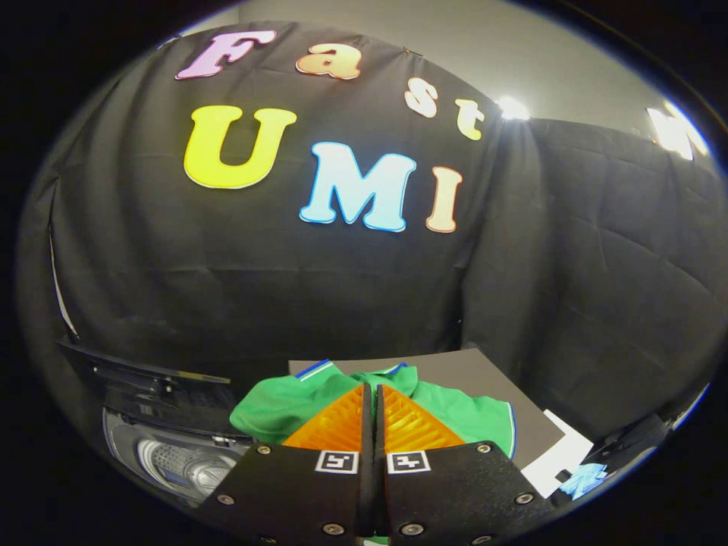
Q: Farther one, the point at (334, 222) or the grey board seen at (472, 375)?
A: point at (334, 222)
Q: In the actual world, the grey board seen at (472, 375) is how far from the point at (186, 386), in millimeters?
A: 425
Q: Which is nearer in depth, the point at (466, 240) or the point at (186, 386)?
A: point at (186, 386)
